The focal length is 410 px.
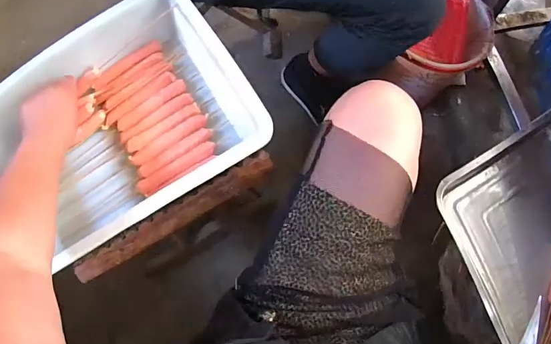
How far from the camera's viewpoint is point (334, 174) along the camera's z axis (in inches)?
16.27

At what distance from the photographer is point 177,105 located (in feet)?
1.847

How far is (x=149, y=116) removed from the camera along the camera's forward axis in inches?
21.82

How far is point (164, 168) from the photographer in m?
0.542

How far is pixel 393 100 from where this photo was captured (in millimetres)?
419

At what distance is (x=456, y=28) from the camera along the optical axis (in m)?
0.688

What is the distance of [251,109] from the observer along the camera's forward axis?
472 mm

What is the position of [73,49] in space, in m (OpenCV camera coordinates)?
(-0.270, -0.170, 0.492)

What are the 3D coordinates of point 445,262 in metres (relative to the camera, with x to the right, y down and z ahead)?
(0.319, 0.164, 0.707)

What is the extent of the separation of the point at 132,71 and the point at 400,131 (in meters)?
0.391

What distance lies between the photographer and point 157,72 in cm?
56.9

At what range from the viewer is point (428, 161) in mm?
903

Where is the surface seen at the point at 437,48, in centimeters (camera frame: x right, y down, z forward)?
(30.4, -23.3, 70.1)
